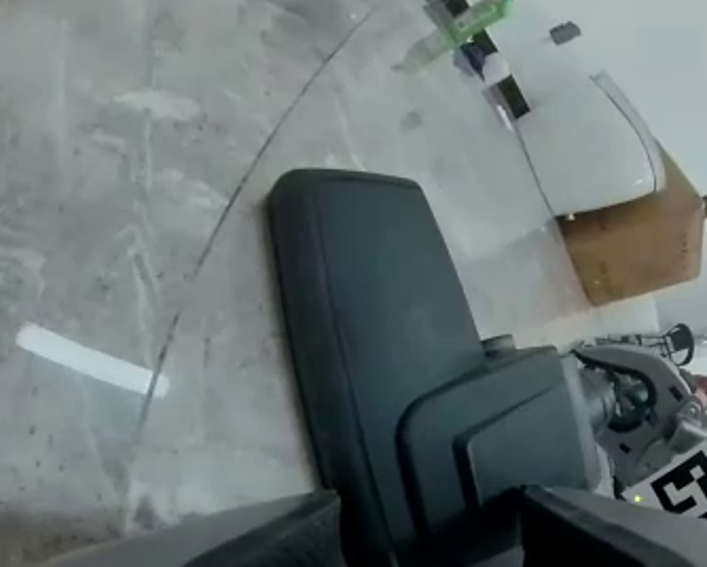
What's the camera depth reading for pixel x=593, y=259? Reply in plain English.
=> From where the picture was taken, pixel x=593, y=259 is about 124.7 cm away.
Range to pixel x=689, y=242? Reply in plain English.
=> Looking through the camera, pixel x=689, y=242 is about 97.6 cm away.
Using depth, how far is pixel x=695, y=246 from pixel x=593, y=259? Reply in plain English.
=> Measured point to point, pixel x=695, y=246 and pixel x=593, y=259 are 51.8 cm apart.
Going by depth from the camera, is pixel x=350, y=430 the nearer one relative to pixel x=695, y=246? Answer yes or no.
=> yes
